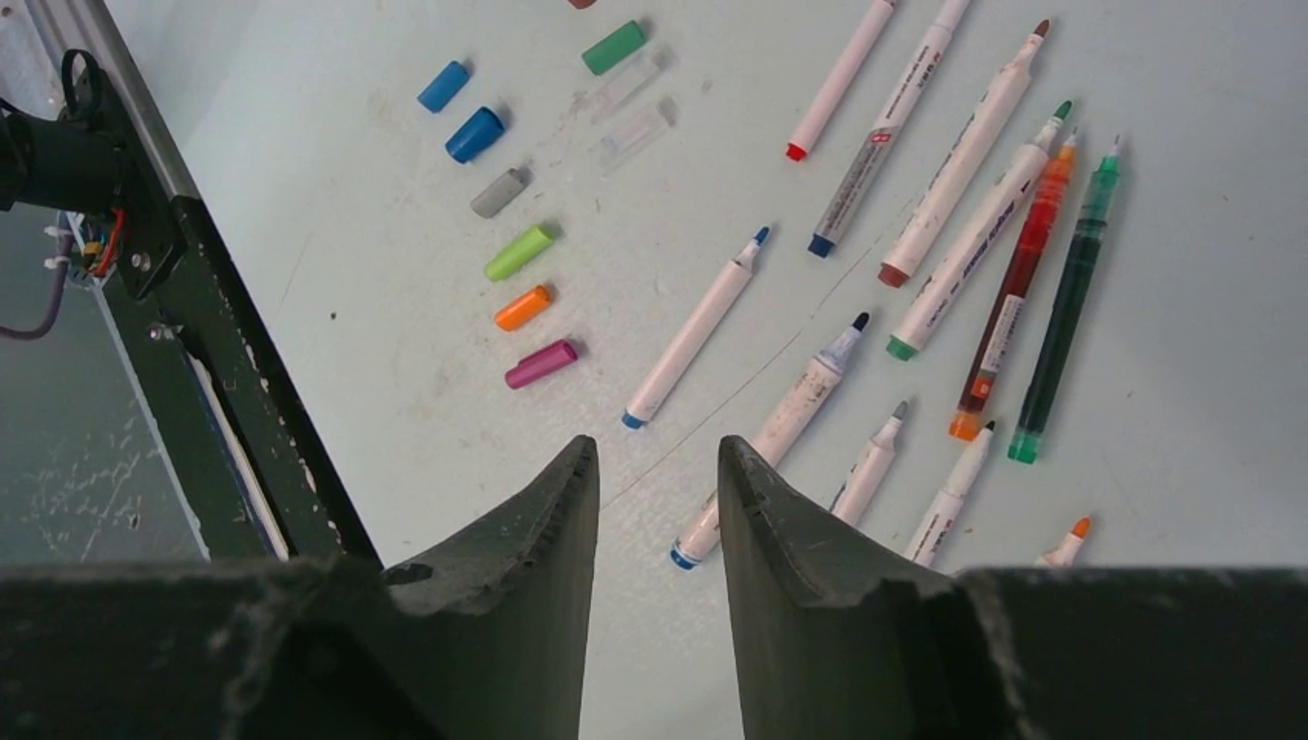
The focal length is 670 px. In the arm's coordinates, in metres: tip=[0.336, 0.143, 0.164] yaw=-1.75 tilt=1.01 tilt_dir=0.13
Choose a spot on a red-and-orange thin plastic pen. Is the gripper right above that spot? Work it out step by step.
Red-and-orange thin plastic pen: pixel (1001, 324)
Spot straight below the gripper: (813, 428)
Offset right in the image: about 0.074 m
Offset up in the image: about 0.040 m
Image right, in the arm's axes = (cos(yaw), sin(yaw)) = (cos(-1.75), sin(-1.75)) = (-0.178, -0.984)
Image up, in the arm's axes = (-sin(yaw), cos(yaw)) = (0.984, -0.178)
Move = offset right * image right + offset up * image up = 0.074 * (-0.178, -0.984) + 0.040 * (0.984, -0.178) = (0.026, -0.080) m
Goal = tip + move = (0.336, 0.143) + (0.026, -0.080) = (0.362, 0.063) m
Length of the move = sqrt(0.026^2 + (-0.080)^2) = 0.084 m
Lined up (within 0.02 m)? 0.084 >= 0.02, so no
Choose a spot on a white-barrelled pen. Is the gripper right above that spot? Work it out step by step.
White-barrelled pen: pixel (733, 278)
Spot straight below the gripper: (813, 428)
Offset right in the image: about -0.033 m
Offset up in the image: about 0.067 m
Image right, in the arm's axes = (cos(yaw), sin(yaw)) = (cos(-1.75), sin(-1.75)) = (-0.178, -0.984)
Image up, in the arm's axes = (-sin(yaw), cos(yaw)) = (0.984, -0.178)
Move = offset right * image right + offset up * image up = -0.033 * (-0.178, -0.984) + 0.067 * (0.984, -0.178) = (0.072, 0.021) m
Goal = tip + move = (0.336, 0.143) + (0.072, 0.021) = (0.408, 0.164) m
Length of the move = sqrt(0.072^2 + 0.021^2) = 0.075 m
Lined up (within 0.02 m)? 0.075 >= 0.02, so no
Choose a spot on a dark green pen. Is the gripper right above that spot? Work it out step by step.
Dark green pen: pixel (1088, 239)
Spot straight below the gripper: (813, 428)
Offset right in the image: about 0.103 m
Offset up in the image: about 0.070 m
Image right, in the arm's axes = (cos(yaw), sin(yaw)) = (cos(-1.75), sin(-1.75)) = (-0.178, -0.984)
Image up, in the arm's axes = (-sin(yaw), cos(yaw)) = (0.984, -0.178)
Move = offset right * image right + offset up * image up = 0.103 * (-0.178, -0.984) + 0.070 * (0.984, -0.178) = (0.051, -0.114) m
Goal = tip + move = (0.336, 0.143) + (0.051, -0.114) = (0.387, 0.029) m
Length of the move = sqrt(0.051^2 + (-0.114)^2) = 0.125 m
Lined up (within 0.02 m)? 0.125 >= 0.02, so no
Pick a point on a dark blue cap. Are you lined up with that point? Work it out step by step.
Dark blue cap: pixel (448, 84)
Spot straight below the gripper: (813, 428)
Offset right in the image: about -0.199 m
Offset up in the image: about 0.192 m
Image right, in the arm's axes = (cos(yaw), sin(yaw)) = (cos(-1.75), sin(-1.75)) = (-0.178, -0.984)
Image up, in the arm's axes = (-sin(yaw), cos(yaw)) = (0.984, -0.178)
Move = offset right * image right + offset up * image up = -0.199 * (-0.178, -0.984) + 0.192 * (0.984, -0.178) = (0.224, 0.162) m
Goal = tip + move = (0.336, 0.143) + (0.224, 0.162) = (0.560, 0.305) m
Length of the move = sqrt(0.224^2 + 0.162^2) = 0.276 m
Lined up (within 0.02 m)? 0.276 >= 0.02, so no
